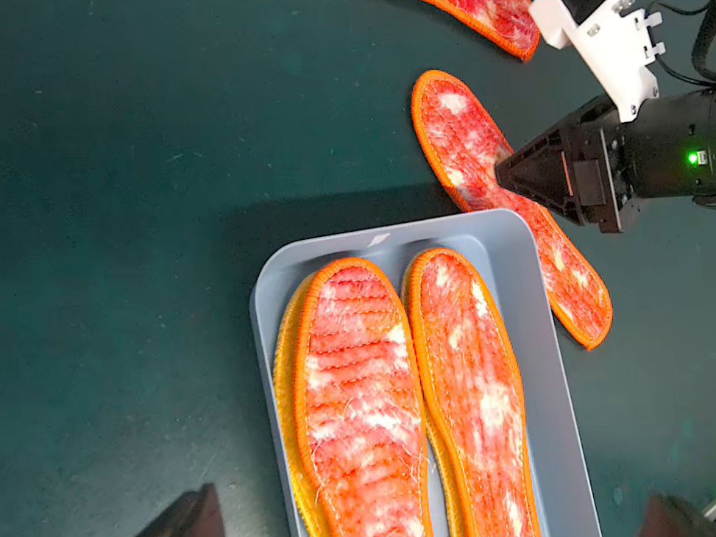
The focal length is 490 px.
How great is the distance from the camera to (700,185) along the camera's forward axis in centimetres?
22.7

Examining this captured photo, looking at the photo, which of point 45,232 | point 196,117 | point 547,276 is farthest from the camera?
point 547,276

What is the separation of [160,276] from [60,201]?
0.052 metres

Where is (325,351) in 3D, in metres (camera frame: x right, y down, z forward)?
(-0.014, 0.040, 0.263)

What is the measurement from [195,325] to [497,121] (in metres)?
0.252

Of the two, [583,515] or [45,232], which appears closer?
[45,232]

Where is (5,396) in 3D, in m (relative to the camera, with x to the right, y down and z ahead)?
(-0.142, 0.049, 0.232)

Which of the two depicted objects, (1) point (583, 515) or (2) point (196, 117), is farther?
(1) point (583, 515)

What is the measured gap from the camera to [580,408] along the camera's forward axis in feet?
1.204

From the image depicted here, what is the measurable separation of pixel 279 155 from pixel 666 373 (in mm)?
379

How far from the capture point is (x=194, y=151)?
27.4 cm

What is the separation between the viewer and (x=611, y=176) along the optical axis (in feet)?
0.823

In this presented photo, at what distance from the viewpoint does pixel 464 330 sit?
1.002ft

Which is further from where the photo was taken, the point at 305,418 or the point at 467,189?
the point at 467,189

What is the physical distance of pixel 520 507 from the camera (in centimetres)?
30.5

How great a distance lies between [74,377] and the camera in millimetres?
242

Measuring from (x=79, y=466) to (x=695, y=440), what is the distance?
47.1 cm

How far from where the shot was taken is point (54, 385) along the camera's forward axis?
0.782 feet

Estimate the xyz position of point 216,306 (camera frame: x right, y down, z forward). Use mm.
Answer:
(-69, 17, 268)

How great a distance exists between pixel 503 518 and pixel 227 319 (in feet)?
0.652

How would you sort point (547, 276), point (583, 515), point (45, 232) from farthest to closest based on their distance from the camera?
point (547, 276) → point (583, 515) → point (45, 232)

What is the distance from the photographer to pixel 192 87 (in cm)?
27.7

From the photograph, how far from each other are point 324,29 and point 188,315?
0.183 meters
